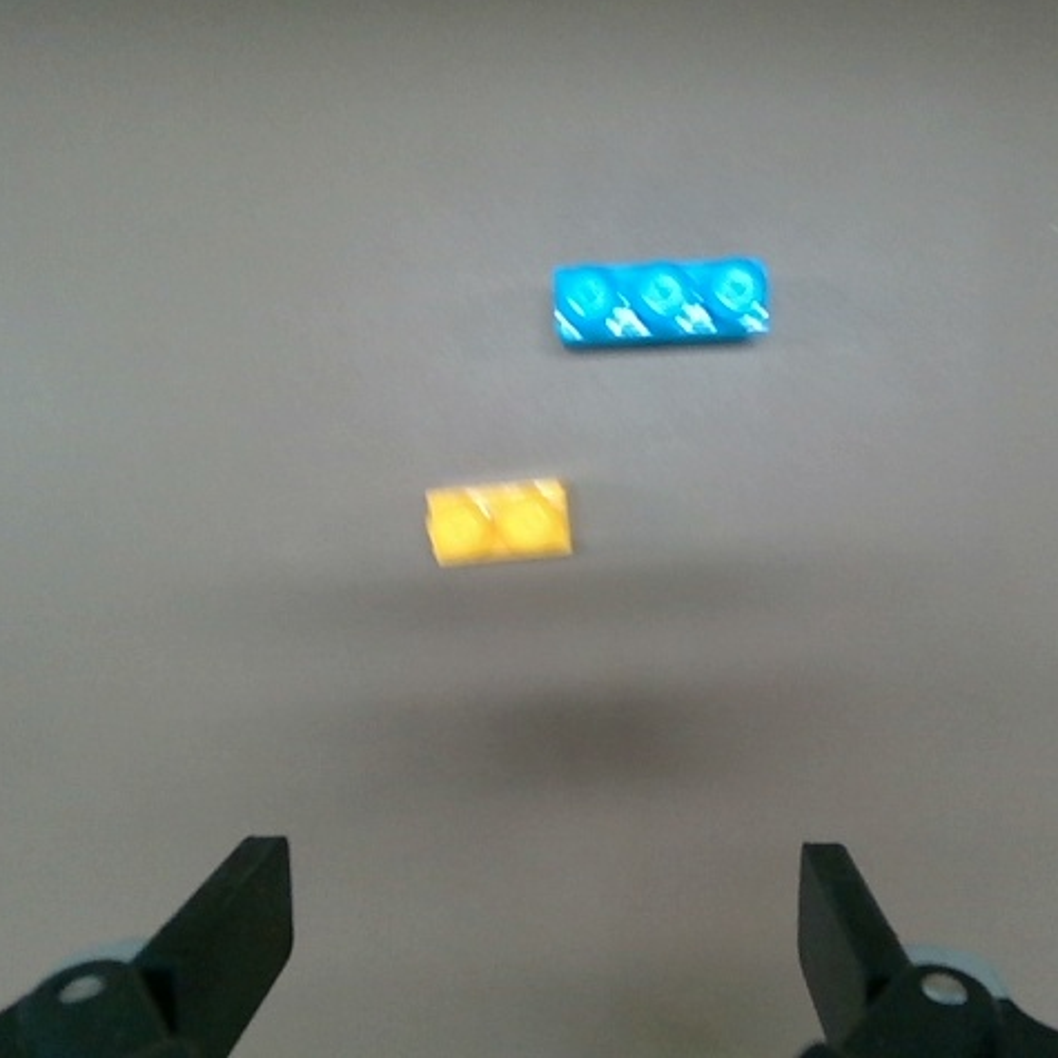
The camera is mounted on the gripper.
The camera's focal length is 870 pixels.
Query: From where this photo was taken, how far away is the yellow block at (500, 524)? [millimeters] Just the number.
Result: 404
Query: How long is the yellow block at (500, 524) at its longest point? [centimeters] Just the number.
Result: 6.6
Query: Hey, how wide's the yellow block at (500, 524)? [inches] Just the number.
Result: 1.4
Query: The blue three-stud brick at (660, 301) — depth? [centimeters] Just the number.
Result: 37.8
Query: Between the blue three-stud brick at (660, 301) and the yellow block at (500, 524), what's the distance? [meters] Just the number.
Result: 0.124
